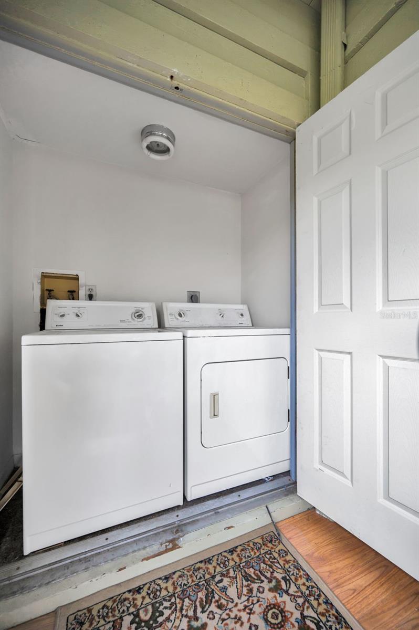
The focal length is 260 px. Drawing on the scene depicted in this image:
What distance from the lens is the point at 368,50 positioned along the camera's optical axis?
1285 mm

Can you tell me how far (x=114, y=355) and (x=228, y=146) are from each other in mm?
1574

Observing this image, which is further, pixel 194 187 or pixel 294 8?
pixel 194 187

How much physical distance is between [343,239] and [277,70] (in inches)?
39.1

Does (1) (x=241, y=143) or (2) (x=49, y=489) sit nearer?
(2) (x=49, y=489)

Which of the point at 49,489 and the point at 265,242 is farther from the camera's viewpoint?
the point at 265,242

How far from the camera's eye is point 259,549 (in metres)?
1.14

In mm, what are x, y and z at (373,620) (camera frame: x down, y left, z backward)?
(1031, -553, -869)

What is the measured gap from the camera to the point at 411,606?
906 millimetres

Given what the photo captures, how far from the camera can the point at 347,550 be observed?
1128 mm

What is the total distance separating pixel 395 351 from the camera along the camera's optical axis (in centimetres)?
98

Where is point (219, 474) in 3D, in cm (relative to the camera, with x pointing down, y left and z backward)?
(86, -5, -138)

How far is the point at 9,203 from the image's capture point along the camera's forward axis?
1.62 meters

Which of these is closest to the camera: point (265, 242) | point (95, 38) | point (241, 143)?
point (95, 38)

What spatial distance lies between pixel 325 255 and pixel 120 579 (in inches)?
64.4

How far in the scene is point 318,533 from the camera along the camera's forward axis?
1.23 m

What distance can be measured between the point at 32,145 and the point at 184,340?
1708mm

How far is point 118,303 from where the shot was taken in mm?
1750

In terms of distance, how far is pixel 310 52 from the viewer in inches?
57.0

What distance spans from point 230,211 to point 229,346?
59.7 inches

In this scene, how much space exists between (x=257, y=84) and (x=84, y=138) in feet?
3.69

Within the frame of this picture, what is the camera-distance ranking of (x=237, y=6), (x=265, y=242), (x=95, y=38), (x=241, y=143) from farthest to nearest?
(x=265, y=242)
(x=241, y=143)
(x=237, y=6)
(x=95, y=38)

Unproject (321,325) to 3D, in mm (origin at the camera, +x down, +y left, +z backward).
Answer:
(53, -553, -1277)
